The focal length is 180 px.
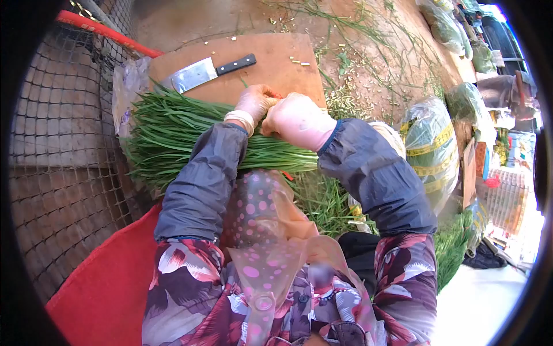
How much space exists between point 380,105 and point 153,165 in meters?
0.97

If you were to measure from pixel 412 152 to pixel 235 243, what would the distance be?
2.777 feet

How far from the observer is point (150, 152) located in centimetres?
32.2

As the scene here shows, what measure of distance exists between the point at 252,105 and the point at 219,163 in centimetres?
11.6

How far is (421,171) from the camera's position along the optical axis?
676 mm

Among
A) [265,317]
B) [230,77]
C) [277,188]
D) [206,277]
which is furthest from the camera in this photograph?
[230,77]

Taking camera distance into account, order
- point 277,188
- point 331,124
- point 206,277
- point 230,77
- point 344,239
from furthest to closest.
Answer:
point 344,239 → point 230,77 → point 277,188 → point 331,124 → point 206,277

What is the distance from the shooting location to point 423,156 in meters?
0.65

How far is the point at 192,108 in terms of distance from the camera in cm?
32.4

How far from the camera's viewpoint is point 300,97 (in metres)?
0.26

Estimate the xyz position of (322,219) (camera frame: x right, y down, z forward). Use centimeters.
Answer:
(16.6, 17.7, 63.6)

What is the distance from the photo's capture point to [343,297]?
0.549ft

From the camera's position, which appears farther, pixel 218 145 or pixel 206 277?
pixel 218 145

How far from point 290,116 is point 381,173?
14.6 cm

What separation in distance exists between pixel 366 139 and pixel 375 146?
0.052 ft

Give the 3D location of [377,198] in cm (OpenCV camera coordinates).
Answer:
(13.0, 3.4, 20.5)

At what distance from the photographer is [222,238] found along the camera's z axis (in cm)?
36.5

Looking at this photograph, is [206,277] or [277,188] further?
[277,188]

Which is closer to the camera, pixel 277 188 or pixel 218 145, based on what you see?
pixel 218 145

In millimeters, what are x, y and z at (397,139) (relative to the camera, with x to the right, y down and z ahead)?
(492, -134, 603)

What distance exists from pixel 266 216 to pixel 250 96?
0.726 ft

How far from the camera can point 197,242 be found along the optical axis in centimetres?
19.1

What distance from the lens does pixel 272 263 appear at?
0.25 metres
